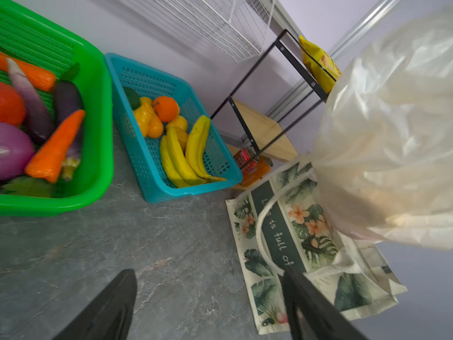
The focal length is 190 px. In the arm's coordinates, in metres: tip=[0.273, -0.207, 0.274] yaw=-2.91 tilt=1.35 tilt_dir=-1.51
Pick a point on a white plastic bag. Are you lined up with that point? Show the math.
White plastic bag: at (394, 155)
Going straight down, the gripper lands: below the picture
Error right in the picture ≈ 0.150 m
Error up in the picture ≈ 0.104 m
Picture right, in the arm's axes = (cos(yaw), sin(yaw)) = (cos(-2.91), sin(-2.91)) = (-0.973, -0.230)
Picture up, in the arm's axes = (-sin(yaw), cos(yaw)) = (0.230, -0.973)
Move = error right × picture right + error up × picture up = 0.150 × (-0.973, -0.230) + 0.104 × (0.230, -0.973) = (-0.122, -0.136) m
Target = tip + move = (0.273, -0.207) + (-0.122, -0.136) = (0.151, -0.343) m
Distance to move = √((-0.122)² + (-0.136)²) = 0.183 m
Lined up (within 0.02 m)? 0.183 ≥ 0.02, so no
